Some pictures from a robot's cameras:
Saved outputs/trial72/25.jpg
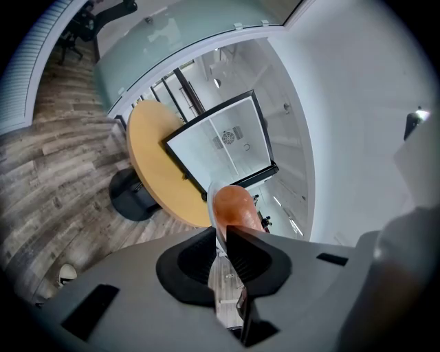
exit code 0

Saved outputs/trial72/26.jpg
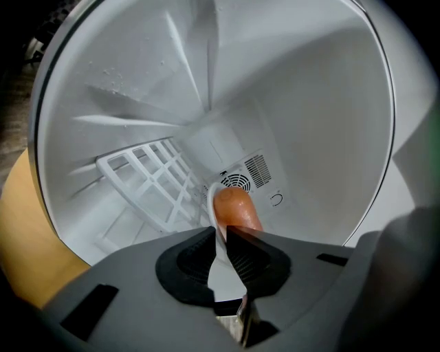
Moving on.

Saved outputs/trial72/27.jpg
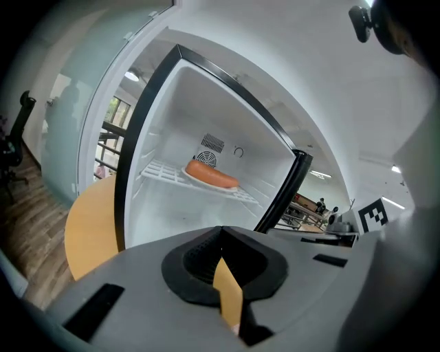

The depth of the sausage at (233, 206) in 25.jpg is 10.8 centimeters.
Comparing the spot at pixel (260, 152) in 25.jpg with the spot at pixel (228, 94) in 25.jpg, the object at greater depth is the spot at pixel (228, 94) in 25.jpg.
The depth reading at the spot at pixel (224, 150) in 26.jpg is 21.1 centimeters.
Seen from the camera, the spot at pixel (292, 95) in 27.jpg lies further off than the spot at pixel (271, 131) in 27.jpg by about 64.0 centimeters.
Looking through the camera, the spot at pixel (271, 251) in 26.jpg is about 5.5 centimeters away.
